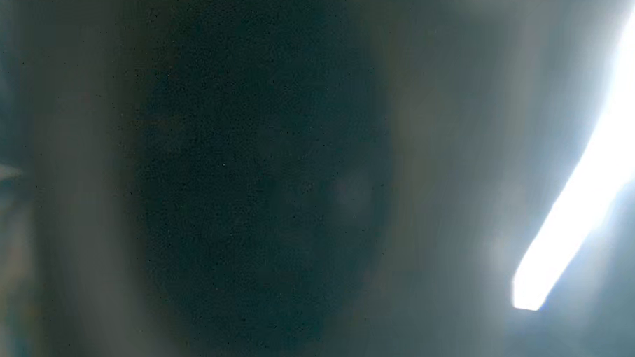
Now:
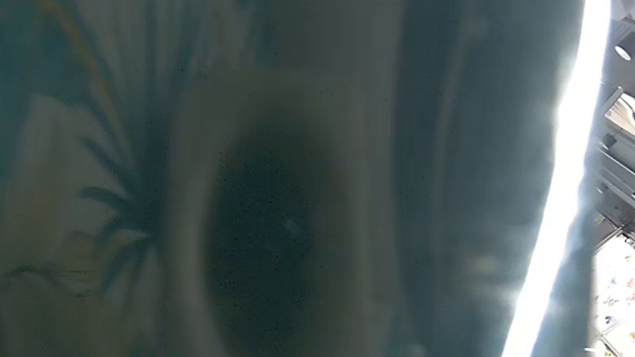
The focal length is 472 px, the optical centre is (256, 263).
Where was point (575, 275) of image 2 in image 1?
moved
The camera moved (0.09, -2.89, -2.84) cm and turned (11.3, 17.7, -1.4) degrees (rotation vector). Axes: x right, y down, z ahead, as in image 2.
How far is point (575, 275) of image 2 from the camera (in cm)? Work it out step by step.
In image 1: it moved, so can't triangulate
Depth by eye ≈ 9.2 cm
